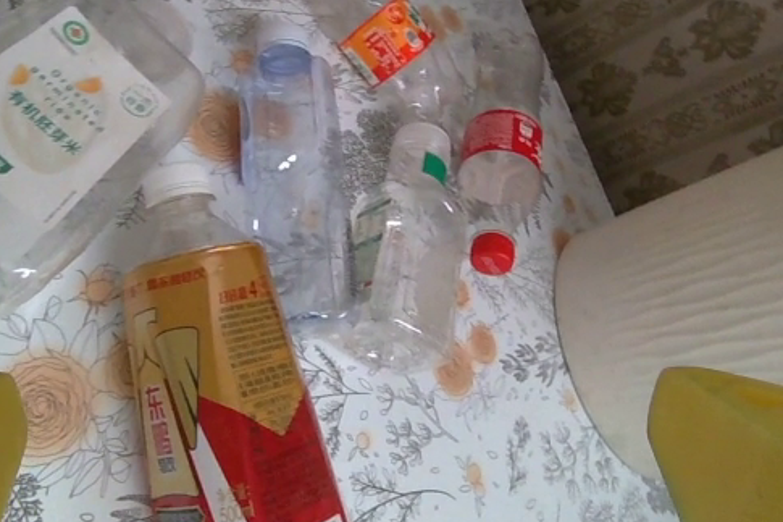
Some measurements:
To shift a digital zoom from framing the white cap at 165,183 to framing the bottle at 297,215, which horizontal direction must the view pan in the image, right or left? right
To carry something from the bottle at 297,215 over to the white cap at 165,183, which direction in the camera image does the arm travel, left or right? left
